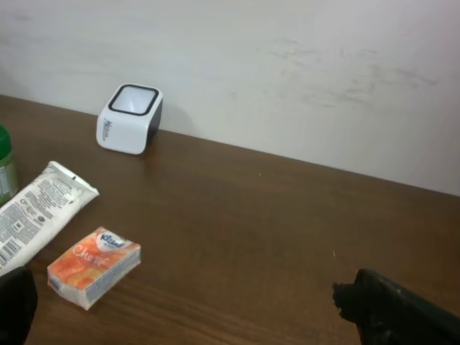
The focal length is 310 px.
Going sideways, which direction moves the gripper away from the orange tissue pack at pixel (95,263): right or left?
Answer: right
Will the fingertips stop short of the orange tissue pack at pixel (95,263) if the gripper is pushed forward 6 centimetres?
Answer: yes
